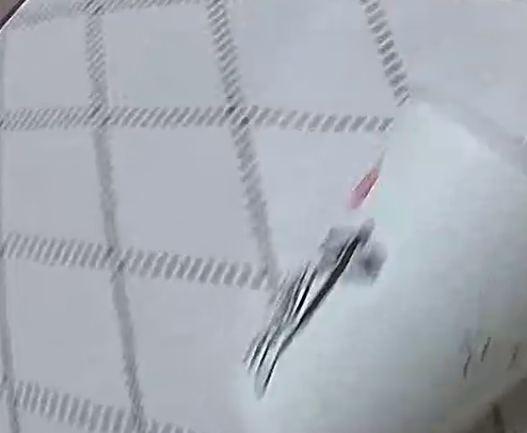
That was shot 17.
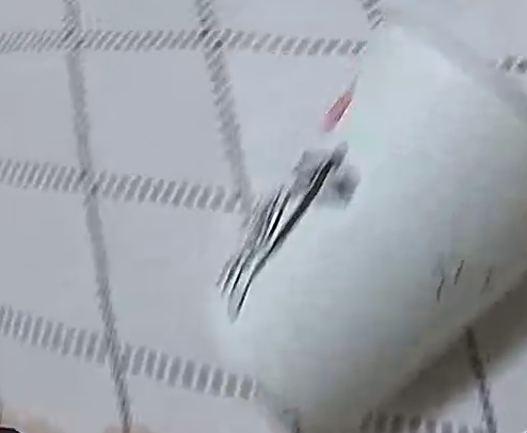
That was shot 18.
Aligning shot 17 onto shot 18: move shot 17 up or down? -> up
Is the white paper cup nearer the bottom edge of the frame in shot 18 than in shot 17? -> no
